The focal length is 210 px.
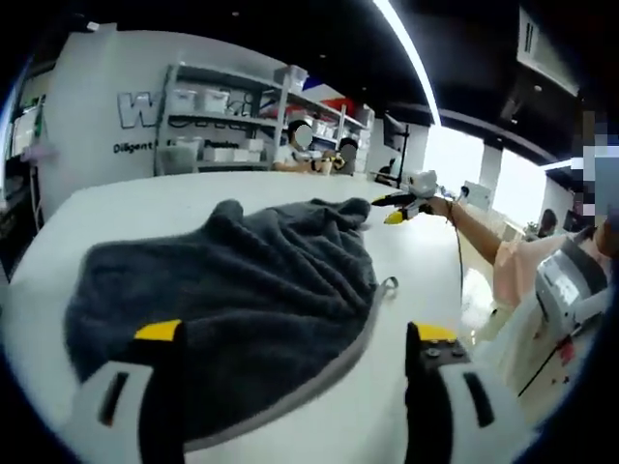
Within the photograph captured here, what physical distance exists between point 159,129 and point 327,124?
281.3 cm

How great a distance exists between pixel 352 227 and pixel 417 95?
5061mm

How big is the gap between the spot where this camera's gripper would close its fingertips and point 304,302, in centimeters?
9.3

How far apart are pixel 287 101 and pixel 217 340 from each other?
3.564 metres

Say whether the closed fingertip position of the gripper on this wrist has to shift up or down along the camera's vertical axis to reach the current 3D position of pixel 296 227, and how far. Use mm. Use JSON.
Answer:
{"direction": "up", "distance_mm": 60}

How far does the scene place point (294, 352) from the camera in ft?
0.506

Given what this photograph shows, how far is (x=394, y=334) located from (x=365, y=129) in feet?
16.864

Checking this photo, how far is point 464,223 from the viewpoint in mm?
414

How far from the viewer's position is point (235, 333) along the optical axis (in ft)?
0.506

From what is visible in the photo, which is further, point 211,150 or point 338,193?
point 211,150

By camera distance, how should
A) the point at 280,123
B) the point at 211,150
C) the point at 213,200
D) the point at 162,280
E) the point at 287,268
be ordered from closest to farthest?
the point at 162,280 → the point at 287,268 → the point at 213,200 → the point at 211,150 → the point at 280,123

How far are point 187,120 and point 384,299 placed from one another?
2827 millimetres

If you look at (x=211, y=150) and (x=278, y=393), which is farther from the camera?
(x=211, y=150)

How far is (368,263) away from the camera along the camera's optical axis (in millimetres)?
310

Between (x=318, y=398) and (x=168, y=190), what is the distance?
73.3cm

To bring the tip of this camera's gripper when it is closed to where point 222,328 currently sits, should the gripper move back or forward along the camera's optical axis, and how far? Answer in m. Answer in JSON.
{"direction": "forward", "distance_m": 0.028}

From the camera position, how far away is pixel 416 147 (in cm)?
478.8

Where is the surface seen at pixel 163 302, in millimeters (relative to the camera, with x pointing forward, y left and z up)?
(166, 146, -73)

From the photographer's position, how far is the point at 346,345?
170 mm

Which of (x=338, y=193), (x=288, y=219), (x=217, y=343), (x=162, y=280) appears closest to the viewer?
(x=217, y=343)

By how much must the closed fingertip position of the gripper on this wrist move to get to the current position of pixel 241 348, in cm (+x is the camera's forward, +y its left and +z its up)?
(2.2, 5.1, -4.8)

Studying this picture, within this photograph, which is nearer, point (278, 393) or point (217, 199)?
point (278, 393)

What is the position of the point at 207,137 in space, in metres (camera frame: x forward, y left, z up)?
(2.348, 1.327, 1.298)

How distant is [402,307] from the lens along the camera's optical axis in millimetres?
238

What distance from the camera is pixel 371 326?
0.657ft

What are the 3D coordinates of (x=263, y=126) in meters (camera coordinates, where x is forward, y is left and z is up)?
(2.806, 0.631, 1.646)

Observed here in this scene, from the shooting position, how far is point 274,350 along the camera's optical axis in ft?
0.499
